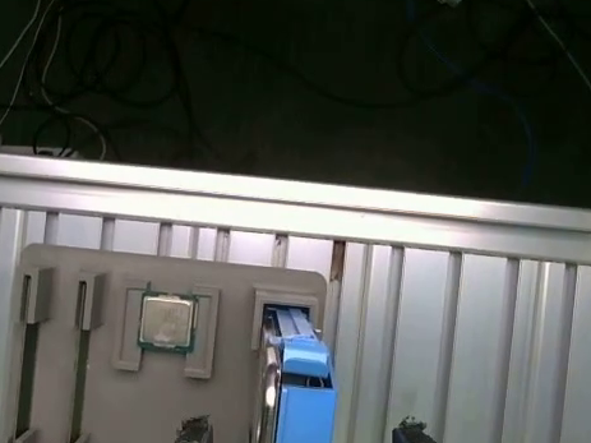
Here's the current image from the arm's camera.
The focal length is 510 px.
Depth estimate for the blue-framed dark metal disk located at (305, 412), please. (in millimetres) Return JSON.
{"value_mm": 186}
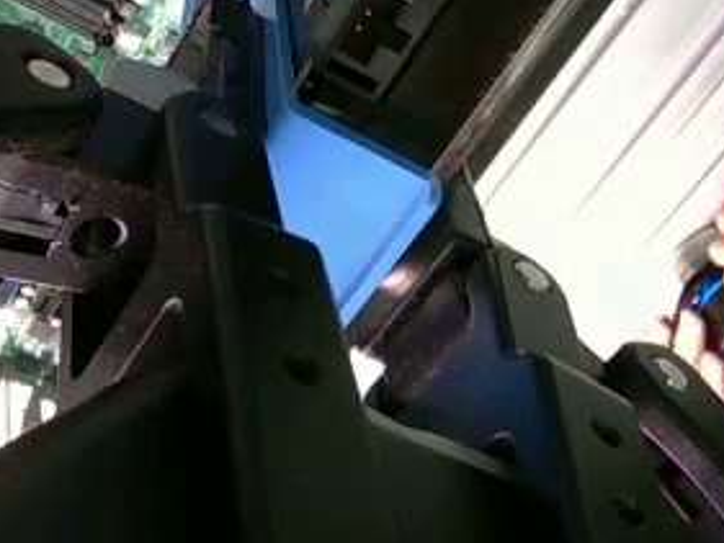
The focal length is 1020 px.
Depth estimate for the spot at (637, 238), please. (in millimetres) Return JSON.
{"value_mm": 506}
